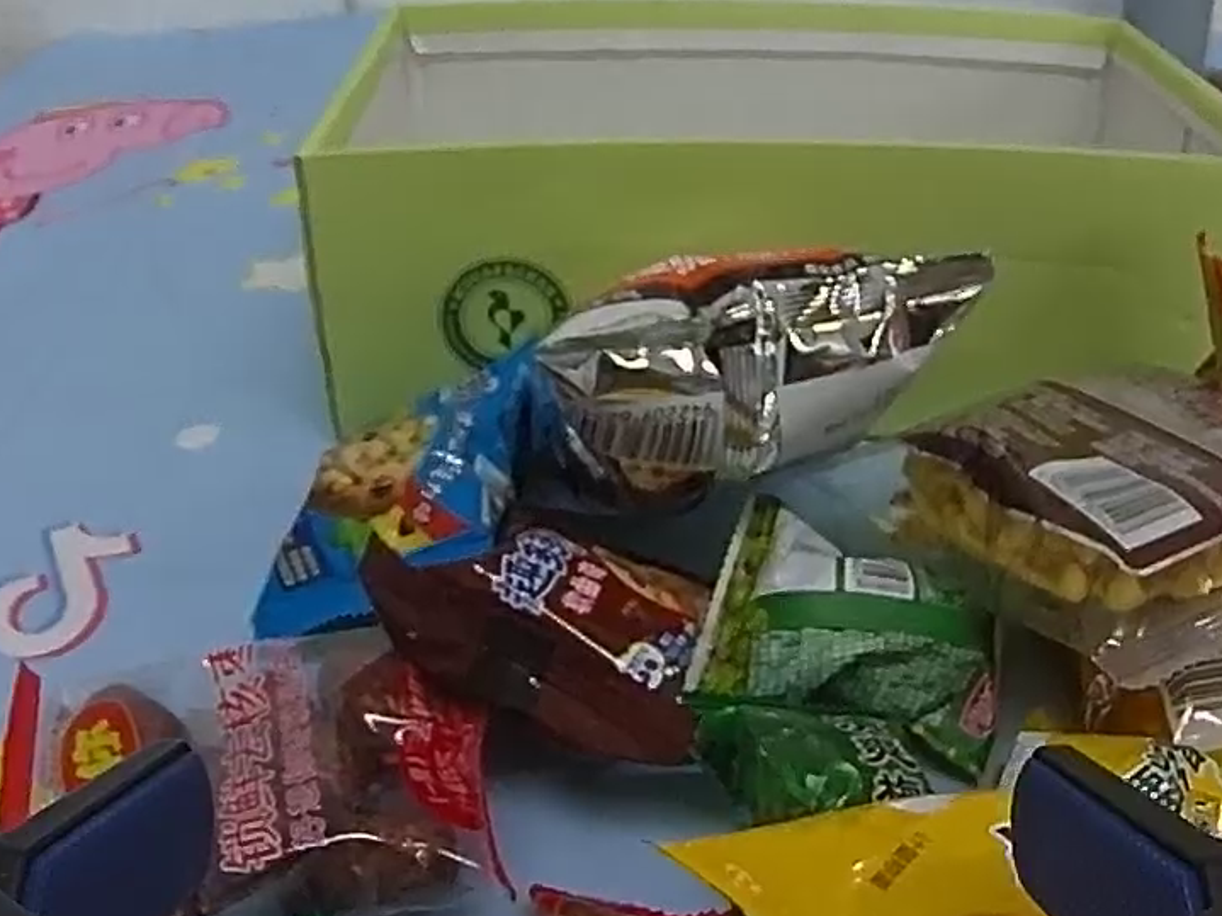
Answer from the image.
Is it correct to say that the blue packet at (412, 480) sits farther from the camera than the yellow triangular packet at (867, 903)? Answer in JSON. -> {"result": "yes"}
If the robot collected items in top-down order as shown in the photo, which of the dark red packet at (546, 622) or the blue packet at (412, 480) would be collected later? Answer in JSON. -> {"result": "the dark red packet"}
Suppose the blue packet at (412, 480) and the yellow triangular packet at (867, 903) traded spots. Would the blue packet at (412, 480) then be nearer the camera than the yellow triangular packet at (867, 903)? Answer in JSON. -> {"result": "yes"}
Placing a thin print of this photo face down on a lightbox and looking down through the paper, which side would the yellow triangular packet at (867, 903) appear on: left or right? Answer in JSON. -> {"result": "left"}
If the gripper is at the image centre, which way, right or left, must it move in the image to get away from the blue packet at (412, 480)? Answer in JSON. -> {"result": "right"}
